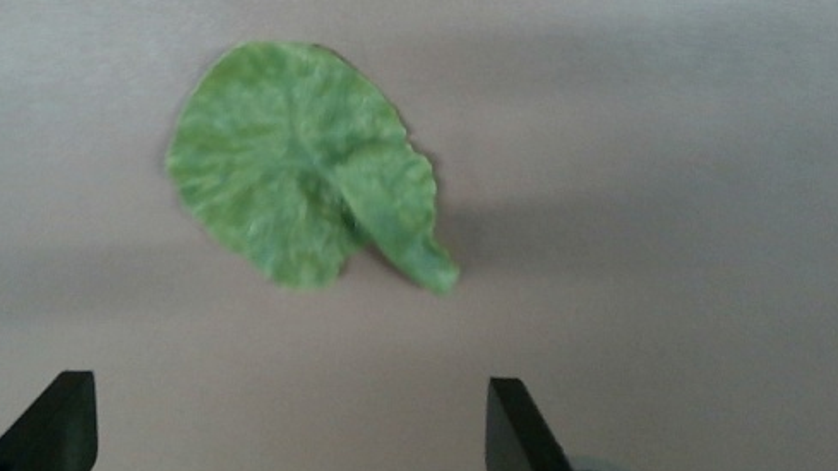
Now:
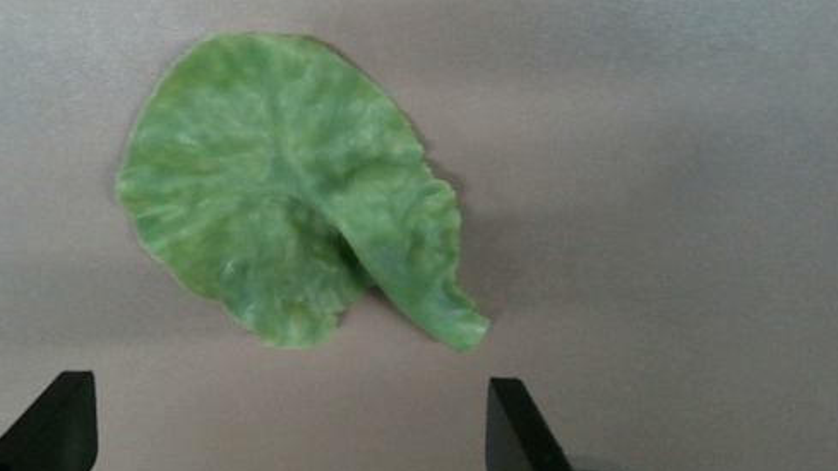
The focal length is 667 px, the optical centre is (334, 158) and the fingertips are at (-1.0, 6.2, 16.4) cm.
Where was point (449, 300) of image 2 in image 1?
[428, 251]
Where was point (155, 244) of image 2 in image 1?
[195, 207]
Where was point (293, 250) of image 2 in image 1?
[304, 212]
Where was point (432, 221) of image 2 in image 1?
[414, 188]
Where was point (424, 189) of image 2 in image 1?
[407, 162]
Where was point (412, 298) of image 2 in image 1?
[398, 249]
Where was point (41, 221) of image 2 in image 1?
[104, 191]
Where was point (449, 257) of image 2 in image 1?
[428, 217]
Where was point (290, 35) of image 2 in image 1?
[302, 43]
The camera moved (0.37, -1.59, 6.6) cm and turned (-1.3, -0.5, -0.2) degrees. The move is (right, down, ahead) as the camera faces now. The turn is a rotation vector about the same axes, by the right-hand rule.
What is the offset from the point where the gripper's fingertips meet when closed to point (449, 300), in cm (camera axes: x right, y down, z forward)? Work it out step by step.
In image 1: (428, 251)
Lens distortion: small
Without the rotation = (428, 251) rotated by (1.3, 0.5, 0.2) degrees = (433, 236)
Disparity in y = 236 − 300 = -64 px
Pixels from centre = 236 − 158 = 78 px
Depth = (focal length × move down − pixels from centre × move ahead) / disparity = (667 × (-1.59) − 78 × 6.6) / (-64) = (-1060.53 − 514.8) / (-64) = -1575.33 / (-64) = 24.6 cm
Right of the camera = (x − centre x) × depth / focal length = (449 − 334) × 24.6 / 667 = 4.2 cm
Down from the camera = (y − centre y) × depth / focal length = (300 − 158) × 24.6 / 667 = 5.2 cm
From the fingertips = (right, down, depth) − fingertips = (4.2, 5.2, 24.6) − (-1.0, 6.2, 16.4) = (5.2, -1.0, 8.2) cm
Between the fingers? no
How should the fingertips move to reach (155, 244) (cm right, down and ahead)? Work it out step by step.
In image 1: (195, 207)
Lens distortion: small
Without the rotation = (195, 207) rotated by (1.3, 0.5, 0.2) degrees = (201, 191)
Disparity in y = 191 − 244 = -53 px
Pixels from centre = 191 − 158 = 33 px
Depth = (focal length × move down − pixels from centre × move ahead) / disparity = (667 × (-1.59) − 33 × 6.6) / (-53) = (-1060.53 − 217.8) / (-53) = -1278.33 / (-53) = 24.1 cm
Right of the camera = (x − centre x) × depth / focal length = (155 − 334) × 24.1 / 667 = -6.5 cm
Down from the camera = (y − centre y) × depth / focal length = (244 − 158) × 24.1 / 667 = 3.1 cm
From the fingertips = (right, down, depth) − fingertips = (-6.5, 3.1, 24.1) − (-1.0, 6.2, 16.4) = (-5.5, -3.1, 7.7) cm
Between the fingers? no
